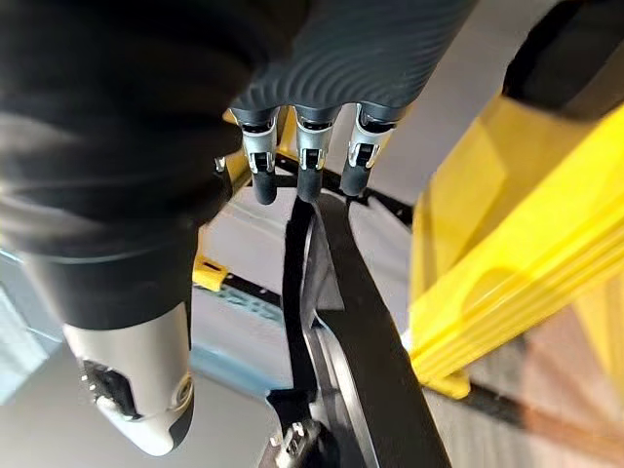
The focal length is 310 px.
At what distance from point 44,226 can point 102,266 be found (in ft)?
0.039

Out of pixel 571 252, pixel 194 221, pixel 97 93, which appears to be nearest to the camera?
pixel 97 93

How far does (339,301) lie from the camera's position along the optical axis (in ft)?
0.544

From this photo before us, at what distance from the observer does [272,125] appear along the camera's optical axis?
13.5 centimetres

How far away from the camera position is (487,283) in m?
0.195

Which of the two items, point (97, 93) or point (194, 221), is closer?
point (97, 93)

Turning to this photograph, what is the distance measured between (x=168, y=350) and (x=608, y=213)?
0.186 metres

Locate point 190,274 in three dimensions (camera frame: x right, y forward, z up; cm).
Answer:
(-2.6, 7.5, -0.6)

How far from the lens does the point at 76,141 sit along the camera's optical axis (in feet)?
0.149

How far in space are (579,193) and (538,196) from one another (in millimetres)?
28

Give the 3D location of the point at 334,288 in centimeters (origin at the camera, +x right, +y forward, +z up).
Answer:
(2.1, 17.3, -2.2)

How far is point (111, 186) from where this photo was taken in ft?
0.168

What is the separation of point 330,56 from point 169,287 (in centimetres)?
6.6

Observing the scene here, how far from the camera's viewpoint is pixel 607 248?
0.140m

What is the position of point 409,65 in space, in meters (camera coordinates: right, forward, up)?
(0.028, 0.079, 0.047)

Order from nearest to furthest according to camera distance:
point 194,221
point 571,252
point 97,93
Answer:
point 97,93 → point 194,221 → point 571,252

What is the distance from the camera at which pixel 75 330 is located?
0.071 metres

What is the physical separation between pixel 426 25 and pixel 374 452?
137mm

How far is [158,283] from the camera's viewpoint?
0.069m

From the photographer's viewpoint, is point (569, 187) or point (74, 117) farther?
point (569, 187)

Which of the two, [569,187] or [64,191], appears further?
[569,187]

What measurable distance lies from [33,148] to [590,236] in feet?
0.656

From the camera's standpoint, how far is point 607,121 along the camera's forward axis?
0.156m
